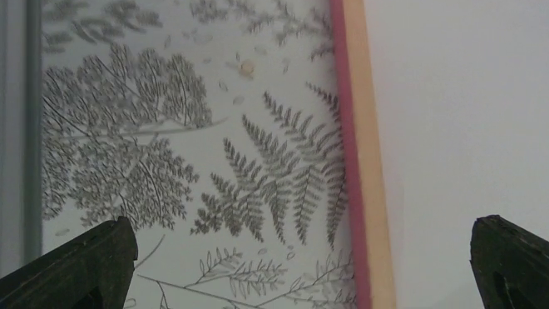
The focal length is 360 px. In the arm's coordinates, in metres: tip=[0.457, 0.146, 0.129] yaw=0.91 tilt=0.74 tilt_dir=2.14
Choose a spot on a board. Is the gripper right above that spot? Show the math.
Board: at (490, 42)
Spot straight below the gripper: (242, 219)
Offset right in the image ≈ 0.194 m
Offset up in the image ≈ 0.130 m
Image right, in the arm's axes = (cos(yaw), sin(yaw)) = (cos(0.91), sin(0.91)) = (0.614, 0.790)
Image up, in the arm's axes = (-sin(yaw), cos(yaw)) = (-0.790, 0.614)
Move = offset right · image right + offset up · image up = 0.194 · (0.614, 0.790) + 0.130 · (-0.790, 0.614) = (0.016, 0.233) m
New position = tip + move = (0.457, 0.146) + (0.016, 0.233) = (0.473, 0.379) m
Length of the move = √(0.016² + 0.233²) = 0.234 m
Lined up (within 0.02 m)? 0.234 ≥ 0.02, so no
